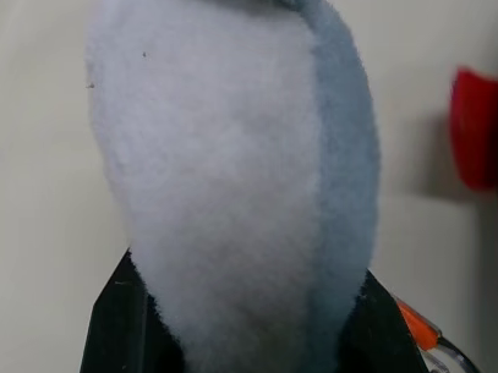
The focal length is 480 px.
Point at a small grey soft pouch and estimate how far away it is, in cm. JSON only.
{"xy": [218, 136], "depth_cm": 5.9}
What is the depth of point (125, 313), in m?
0.062
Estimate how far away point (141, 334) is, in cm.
5.9
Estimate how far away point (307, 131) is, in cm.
5.7
